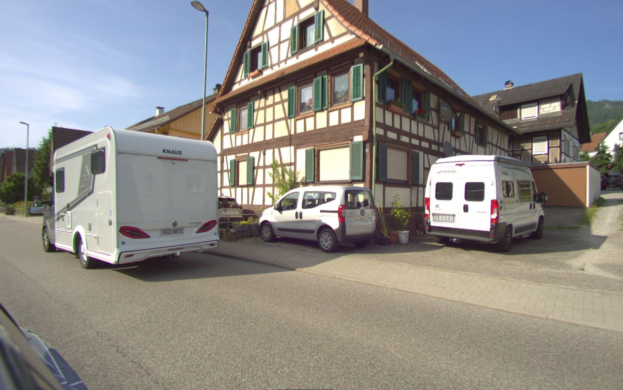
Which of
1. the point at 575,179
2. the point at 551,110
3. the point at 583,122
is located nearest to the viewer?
the point at 575,179

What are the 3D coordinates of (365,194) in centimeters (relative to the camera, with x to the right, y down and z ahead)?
(162, 1, 885)

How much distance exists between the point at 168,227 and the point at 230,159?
1.81 metres

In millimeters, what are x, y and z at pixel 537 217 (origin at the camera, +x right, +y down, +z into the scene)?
(7788, 758, 10908)

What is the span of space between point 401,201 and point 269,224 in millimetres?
4739

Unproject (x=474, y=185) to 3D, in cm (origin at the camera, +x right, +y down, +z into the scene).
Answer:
(456, -23, 880)

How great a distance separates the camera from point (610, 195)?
24838 mm

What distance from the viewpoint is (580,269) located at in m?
6.91

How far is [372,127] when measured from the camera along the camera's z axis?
1012cm

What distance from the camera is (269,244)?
32.1ft

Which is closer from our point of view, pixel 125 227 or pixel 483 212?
pixel 125 227

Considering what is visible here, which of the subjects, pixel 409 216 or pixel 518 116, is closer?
pixel 409 216

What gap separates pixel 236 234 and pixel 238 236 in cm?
9

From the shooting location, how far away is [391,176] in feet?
36.7

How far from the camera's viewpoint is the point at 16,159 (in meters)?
52.2

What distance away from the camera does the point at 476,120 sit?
17215 millimetres

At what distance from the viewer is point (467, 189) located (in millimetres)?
8912

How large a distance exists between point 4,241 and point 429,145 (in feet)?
56.8

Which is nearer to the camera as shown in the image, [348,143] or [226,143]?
[226,143]

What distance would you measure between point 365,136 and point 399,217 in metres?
2.66

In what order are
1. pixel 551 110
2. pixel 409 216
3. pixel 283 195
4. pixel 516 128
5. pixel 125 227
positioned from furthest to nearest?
pixel 551 110
pixel 516 128
pixel 283 195
pixel 409 216
pixel 125 227

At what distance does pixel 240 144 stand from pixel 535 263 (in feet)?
24.0

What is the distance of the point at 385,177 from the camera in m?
10.6
